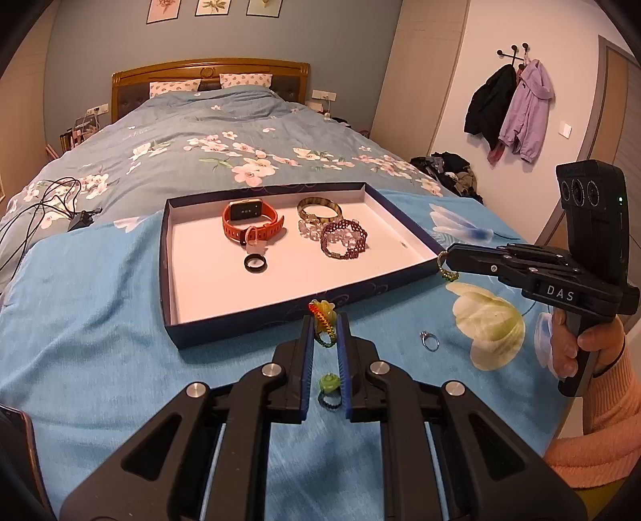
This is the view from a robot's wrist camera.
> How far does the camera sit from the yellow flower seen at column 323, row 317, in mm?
Roughly 123mm
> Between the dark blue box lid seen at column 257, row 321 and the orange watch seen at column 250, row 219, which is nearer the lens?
The dark blue box lid
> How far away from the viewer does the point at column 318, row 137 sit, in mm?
Roughly 1046mm
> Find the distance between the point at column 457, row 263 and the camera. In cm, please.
Roughly 17.3cm
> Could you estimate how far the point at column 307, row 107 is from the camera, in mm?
Roughly 1708mm
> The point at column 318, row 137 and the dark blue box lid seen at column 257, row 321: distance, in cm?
Roughly 106.0cm
